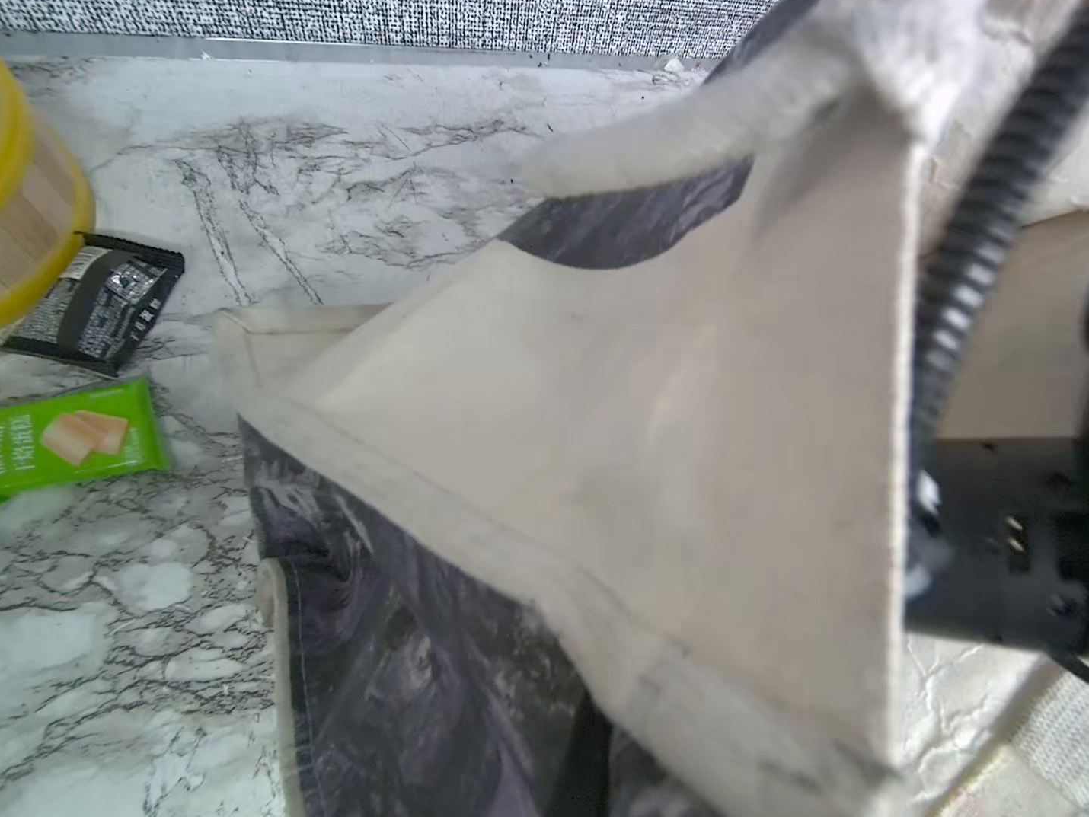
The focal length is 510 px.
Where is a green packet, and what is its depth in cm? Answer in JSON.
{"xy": [83, 435], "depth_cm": 24.9}
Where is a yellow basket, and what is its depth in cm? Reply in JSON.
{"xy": [22, 219], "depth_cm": 25.1}
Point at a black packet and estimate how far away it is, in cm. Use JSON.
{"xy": [88, 324], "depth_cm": 25.9}
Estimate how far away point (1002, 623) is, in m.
0.127
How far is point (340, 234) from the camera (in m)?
0.341
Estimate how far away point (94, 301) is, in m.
0.261
